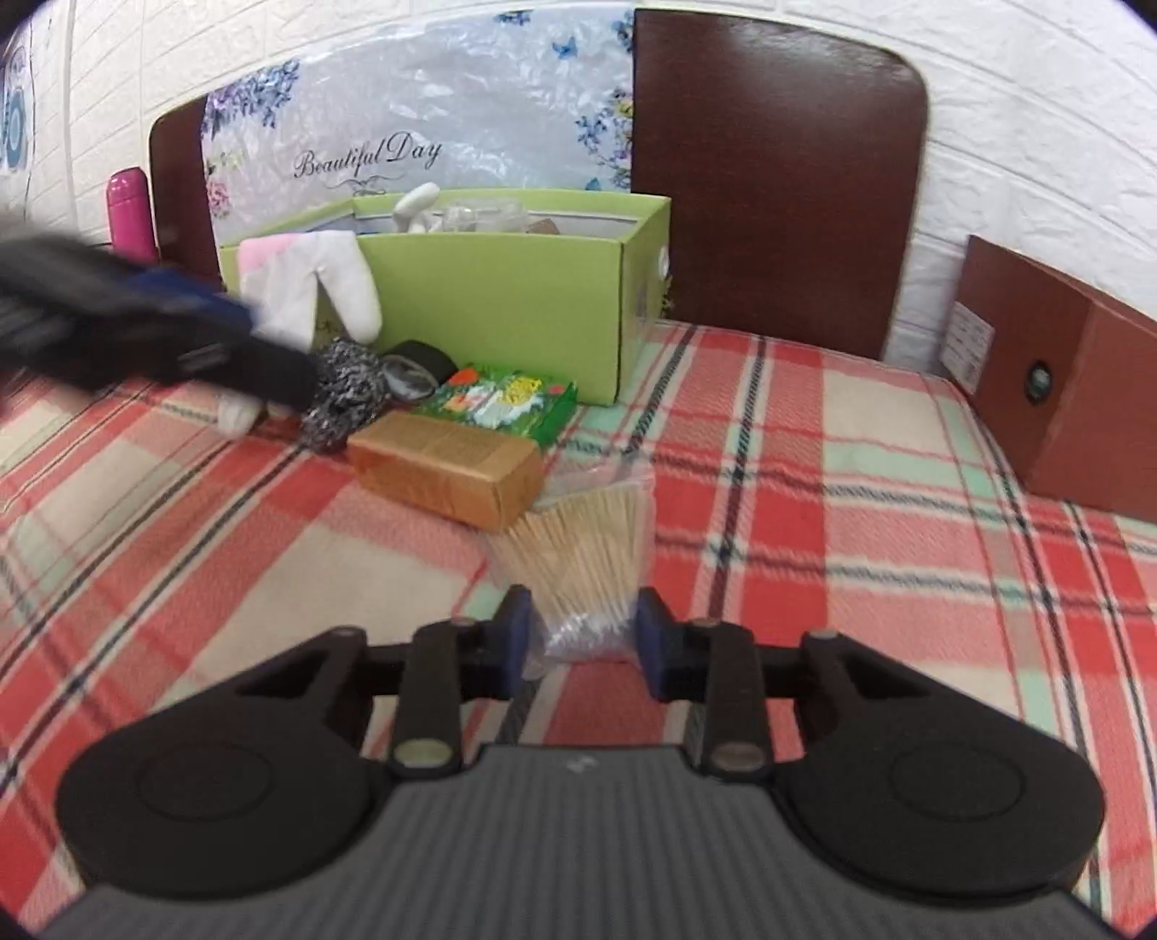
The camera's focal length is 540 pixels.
Q: If the box at column 479, row 478 had to go to where the plaid cloth at column 825, row 487 is, what would the move be in the camera's left/right, up/down and forward/back directions?
[A] right: 15 centimetres, down: 1 centimetre and forward: 3 centimetres [B] left: 15 centimetres, down: 1 centimetre and forward: 3 centimetres
A: [A] right: 15 centimetres, down: 1 centimetre and forward: 3 centimetres
Q: Looking at the gripper camera image, is the box at column 479, row 478 narrower than 2 centimetres?
[A] Yes [B] No
A: [B] No
